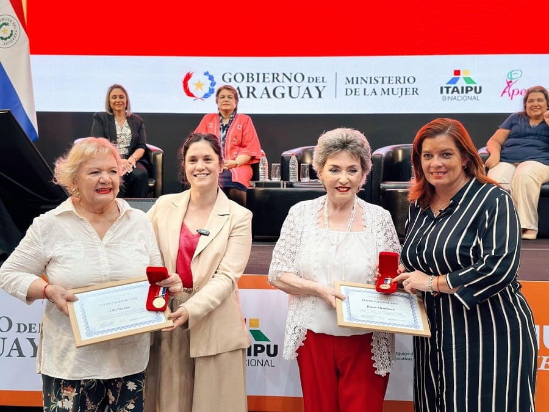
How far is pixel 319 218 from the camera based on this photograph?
7.08 feet

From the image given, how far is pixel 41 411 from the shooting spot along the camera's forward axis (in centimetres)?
303

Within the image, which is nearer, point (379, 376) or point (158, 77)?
point (379, 376)

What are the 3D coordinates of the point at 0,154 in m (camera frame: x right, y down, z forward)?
(-1.77, -0.34, 3.22)

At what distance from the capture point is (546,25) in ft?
19.6

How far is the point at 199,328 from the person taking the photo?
2070 millimetres

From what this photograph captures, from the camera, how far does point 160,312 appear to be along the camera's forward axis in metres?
1.87

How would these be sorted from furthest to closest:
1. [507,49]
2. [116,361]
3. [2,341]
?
1. [507,49]
2. [2,341]
3. [116,361]

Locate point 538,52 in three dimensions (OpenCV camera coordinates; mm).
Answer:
(3179, -1841, 5992)

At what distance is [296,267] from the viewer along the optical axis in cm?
211

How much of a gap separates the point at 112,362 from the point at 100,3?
567 centimetres

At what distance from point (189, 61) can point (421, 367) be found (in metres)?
5.17

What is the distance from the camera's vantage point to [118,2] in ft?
20.6

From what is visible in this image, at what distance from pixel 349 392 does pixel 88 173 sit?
1341mm

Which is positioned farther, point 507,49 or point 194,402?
point 507,49

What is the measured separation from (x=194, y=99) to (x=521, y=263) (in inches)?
170

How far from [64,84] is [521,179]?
554cm

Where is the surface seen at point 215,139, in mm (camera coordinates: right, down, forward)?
(-267, -299, 2238)

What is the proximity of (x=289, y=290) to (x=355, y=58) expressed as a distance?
471 cm

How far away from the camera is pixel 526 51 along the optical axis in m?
6.02

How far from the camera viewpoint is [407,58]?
20.0ft

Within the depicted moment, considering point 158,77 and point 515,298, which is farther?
point 158,77

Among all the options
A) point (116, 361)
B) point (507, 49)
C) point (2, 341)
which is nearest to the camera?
point (116, 361)
